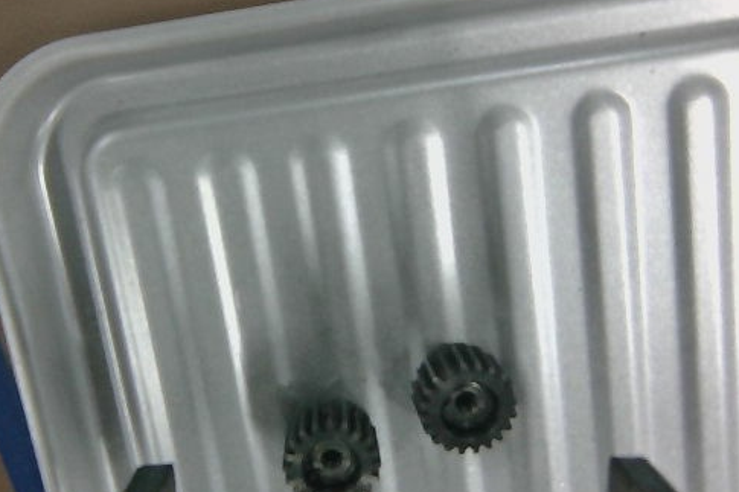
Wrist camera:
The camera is 0.154 m above the table.
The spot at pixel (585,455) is 0.000 m above the table.
